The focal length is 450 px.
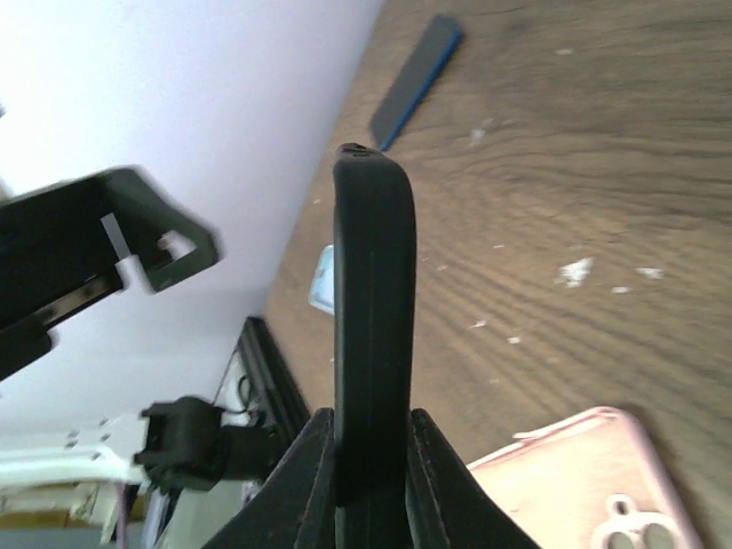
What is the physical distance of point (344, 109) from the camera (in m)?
0.66

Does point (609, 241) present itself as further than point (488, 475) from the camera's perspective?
No

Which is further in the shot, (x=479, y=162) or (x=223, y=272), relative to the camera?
(x=223, y=272)

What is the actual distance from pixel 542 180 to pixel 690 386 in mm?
157

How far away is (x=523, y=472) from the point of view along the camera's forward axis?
25.4 centimetres

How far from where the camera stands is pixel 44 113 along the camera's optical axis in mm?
583

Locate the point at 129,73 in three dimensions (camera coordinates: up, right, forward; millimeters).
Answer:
(275, -321, 605)

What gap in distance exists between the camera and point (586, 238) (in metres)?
0.26

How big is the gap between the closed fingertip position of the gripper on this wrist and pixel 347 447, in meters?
0.03

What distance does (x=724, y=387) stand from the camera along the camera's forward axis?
18.8cm

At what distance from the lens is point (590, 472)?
8.77 inches

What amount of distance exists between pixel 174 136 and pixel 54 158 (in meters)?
0.16

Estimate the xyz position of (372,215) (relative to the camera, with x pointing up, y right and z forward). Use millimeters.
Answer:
(8, 1, 64)

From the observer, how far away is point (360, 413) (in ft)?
0.23

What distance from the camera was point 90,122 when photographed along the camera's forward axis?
60.7 centimetres

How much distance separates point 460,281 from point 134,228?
9.01 inches

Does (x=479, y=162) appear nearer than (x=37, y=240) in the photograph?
No

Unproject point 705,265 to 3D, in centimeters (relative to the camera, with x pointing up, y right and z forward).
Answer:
(0.4, 16.0, 20.7)

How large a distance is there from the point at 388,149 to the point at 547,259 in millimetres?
274

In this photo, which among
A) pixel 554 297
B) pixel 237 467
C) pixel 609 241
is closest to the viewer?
pixel 609 241

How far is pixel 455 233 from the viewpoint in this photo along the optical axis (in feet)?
1.20

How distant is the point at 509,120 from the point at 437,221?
0.10 m

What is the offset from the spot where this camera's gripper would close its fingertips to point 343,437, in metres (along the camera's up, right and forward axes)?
(0.008, -0.005, -0.024)

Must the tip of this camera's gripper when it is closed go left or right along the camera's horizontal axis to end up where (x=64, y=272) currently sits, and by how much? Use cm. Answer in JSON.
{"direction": "left", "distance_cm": 15.1}

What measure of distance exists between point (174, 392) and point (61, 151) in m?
0.43

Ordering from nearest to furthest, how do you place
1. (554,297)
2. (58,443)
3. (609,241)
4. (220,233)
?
(609,241)
(554,297)
(58,443)
(220,233)

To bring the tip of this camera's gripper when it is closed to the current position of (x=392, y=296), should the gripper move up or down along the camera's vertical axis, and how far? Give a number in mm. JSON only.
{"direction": "up", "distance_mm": 31}
